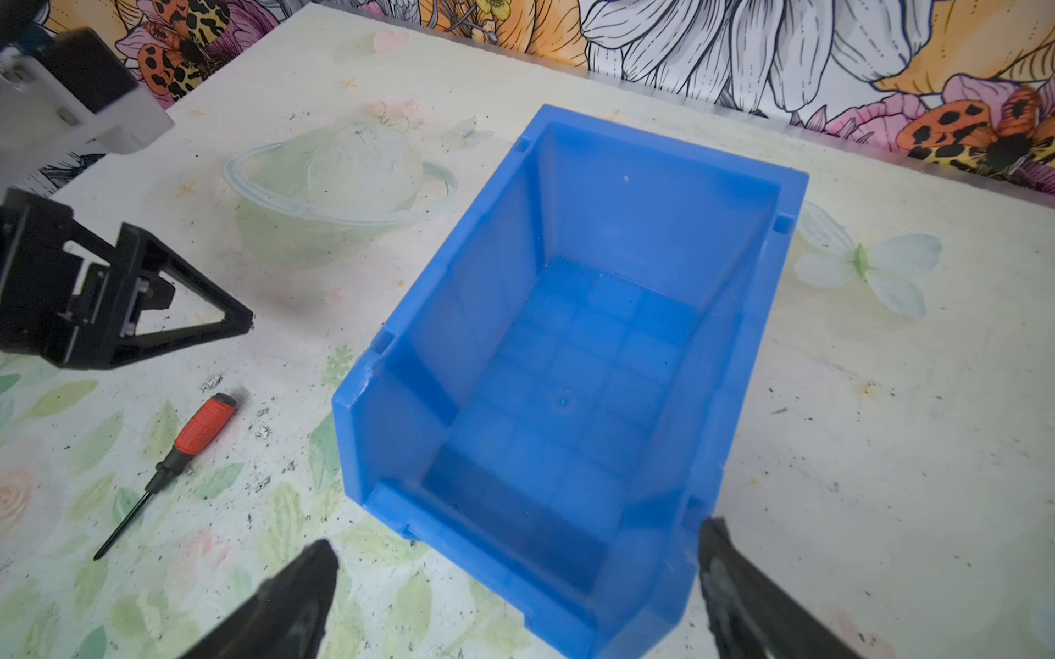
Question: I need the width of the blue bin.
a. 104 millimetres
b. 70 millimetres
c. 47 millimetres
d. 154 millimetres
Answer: d

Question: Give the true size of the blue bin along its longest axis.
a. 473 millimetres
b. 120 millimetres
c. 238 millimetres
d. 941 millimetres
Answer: c

